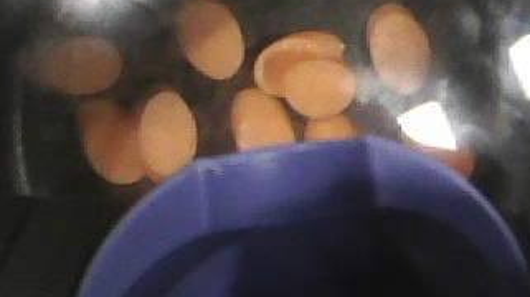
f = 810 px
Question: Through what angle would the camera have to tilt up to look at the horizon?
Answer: 77 degrees

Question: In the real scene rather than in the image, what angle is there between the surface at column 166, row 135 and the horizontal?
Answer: 2 degrees

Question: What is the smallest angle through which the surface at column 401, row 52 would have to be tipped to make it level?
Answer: 8 degrees

